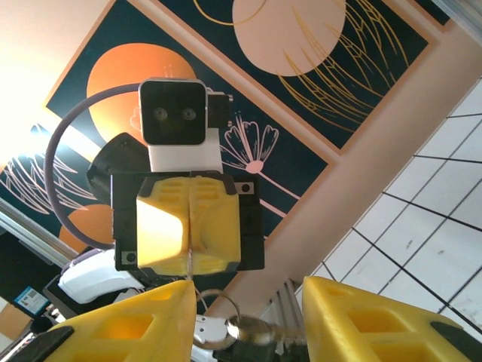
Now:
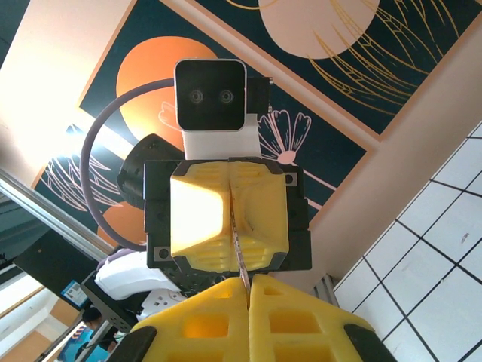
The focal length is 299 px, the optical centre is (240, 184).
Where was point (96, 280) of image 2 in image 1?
[59, 284]
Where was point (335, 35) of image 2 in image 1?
[303, 56]
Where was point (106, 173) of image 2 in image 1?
[72, 176]
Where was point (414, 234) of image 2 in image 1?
[368, 241]
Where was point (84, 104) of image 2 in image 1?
[51, 104]
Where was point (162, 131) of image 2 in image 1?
[133, 132]
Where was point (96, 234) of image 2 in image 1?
[58, 239]
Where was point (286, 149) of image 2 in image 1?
[254, 159]
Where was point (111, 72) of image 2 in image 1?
[83, 73]
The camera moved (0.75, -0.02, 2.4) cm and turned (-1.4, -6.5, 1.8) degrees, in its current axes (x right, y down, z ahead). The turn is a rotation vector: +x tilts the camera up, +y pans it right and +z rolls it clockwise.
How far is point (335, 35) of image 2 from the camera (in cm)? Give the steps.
Same point in image 1: (303, 56)
Lens distortion: small
Corrected for the turn = (303, 56) rotated by (1.4, 6.5, -1.8) degrees = (336, 41)
Disparity in y = 41 - 35 = 6 px, too small to triangulate
Depth by eye ≈ 62.6 cm
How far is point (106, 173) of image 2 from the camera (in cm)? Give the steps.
Same point in image 1: (72, 176)
Lens distortion: small
Corrected for the turn = (72, 176) rotated by (1.4, 6.5, -1.8) degrees = (114, 174)
Disparity in x = 114 - 106 = 8 px, too small to triangulate
Depth by eye ≈ 74.0 cm
